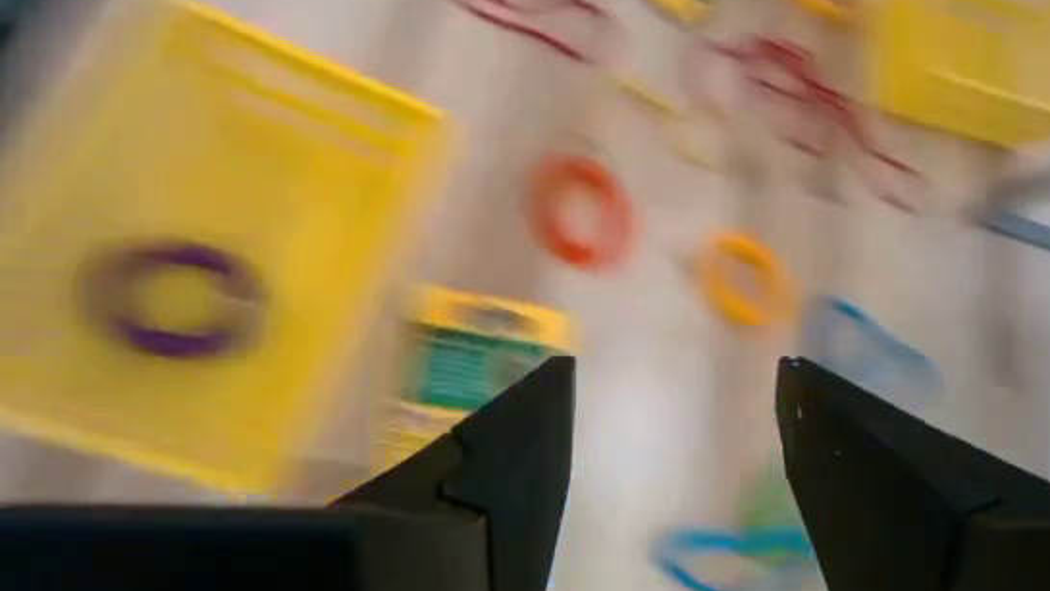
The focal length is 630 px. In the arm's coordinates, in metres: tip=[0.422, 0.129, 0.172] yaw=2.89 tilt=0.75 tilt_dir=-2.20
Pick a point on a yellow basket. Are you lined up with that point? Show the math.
Yellow basket: pixel (241, 149)
Where the gripper would land if it went straight down: (504, 442)
Error right in the image ≈ -0.123 m
Error up in the image ≈ 0.122 m
Image right, in the arm's axes = (cos(yaw), sin(yaw)) = (cos(2.89), sin(2.89)) = (-0.969, 0.249)
Image up, in the arm's axes = (-sin(yaw), cos(yaw)) = (-0.249, -0.969)
Move = error right · image right + error up · image up = -0.123 · (-0.969, 0.249) + 0.122 · (-0.249, -0.969) = (0.089, -0.149) m
New position = tip + move = (0.422, 0.129) + (0.089, -0.149) = (0.511, -0.020) m
Length of the move = √(0.089² + (-0.149)²) = 0.174 m
Lined up (within 0.02 m)? 0.174 ≥ 0.02, so no
